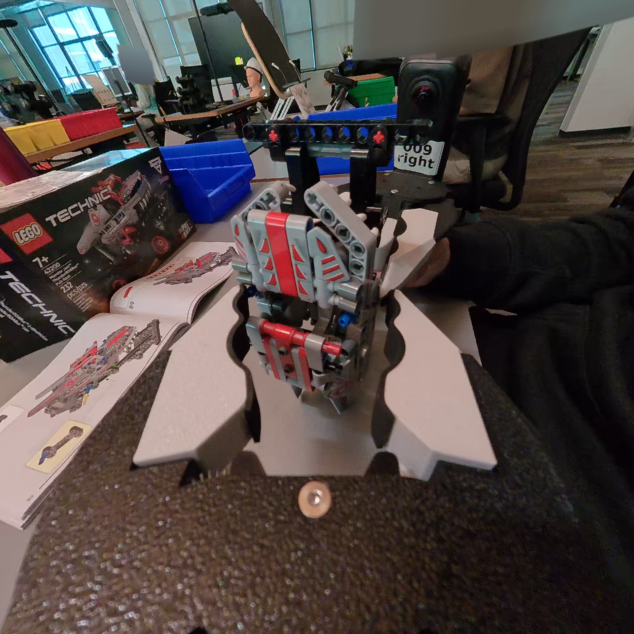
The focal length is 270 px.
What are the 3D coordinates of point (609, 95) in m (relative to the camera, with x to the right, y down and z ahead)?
(2.882, -2.182, 2.621)

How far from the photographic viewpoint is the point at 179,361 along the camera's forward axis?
8.6cm

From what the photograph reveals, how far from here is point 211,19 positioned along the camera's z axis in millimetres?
4378

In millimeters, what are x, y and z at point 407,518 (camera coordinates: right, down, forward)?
(16, 36, 47)

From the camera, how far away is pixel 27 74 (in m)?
4.432

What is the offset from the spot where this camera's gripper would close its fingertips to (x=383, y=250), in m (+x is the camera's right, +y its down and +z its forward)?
(0.044, -0.030, 0.023)

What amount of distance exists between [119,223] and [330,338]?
0.375m

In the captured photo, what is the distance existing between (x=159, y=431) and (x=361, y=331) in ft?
0.300

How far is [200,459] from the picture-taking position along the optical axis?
61 millimetres

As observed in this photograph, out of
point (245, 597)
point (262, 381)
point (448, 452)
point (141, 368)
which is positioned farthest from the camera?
point (141, 368)

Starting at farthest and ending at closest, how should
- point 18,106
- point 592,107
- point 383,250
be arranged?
point 592,107
point 18,106
point 383,250

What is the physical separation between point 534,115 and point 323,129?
119.9 centimetres

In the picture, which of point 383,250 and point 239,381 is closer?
point 239,381

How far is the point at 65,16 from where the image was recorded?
183.82 inches

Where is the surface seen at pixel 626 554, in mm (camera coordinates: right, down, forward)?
(171, 131, 147)

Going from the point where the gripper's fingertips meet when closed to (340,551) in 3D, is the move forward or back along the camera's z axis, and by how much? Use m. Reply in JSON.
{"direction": "back", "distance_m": 0.109}

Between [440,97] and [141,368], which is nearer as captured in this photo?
[440,97]

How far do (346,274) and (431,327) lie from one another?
1.55 inches

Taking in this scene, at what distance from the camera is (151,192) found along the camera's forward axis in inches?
15.88

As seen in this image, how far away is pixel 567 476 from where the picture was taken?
17.4 centimetres

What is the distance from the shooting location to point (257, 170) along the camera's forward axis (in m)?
0.770

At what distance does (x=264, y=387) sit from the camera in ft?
0.789

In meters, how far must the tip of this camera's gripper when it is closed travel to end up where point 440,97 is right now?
0.167

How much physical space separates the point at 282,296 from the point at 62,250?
311 millimetres

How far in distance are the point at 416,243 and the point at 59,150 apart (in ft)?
6.844

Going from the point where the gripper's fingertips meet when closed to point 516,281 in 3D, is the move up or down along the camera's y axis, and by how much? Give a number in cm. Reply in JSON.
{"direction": "up", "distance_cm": 2.1}

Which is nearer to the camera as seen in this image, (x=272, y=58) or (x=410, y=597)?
(x=410, y=597)
